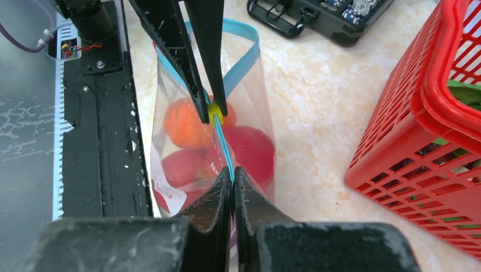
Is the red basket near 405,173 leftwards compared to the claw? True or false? False
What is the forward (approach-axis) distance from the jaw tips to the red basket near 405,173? 5.1 centimeters
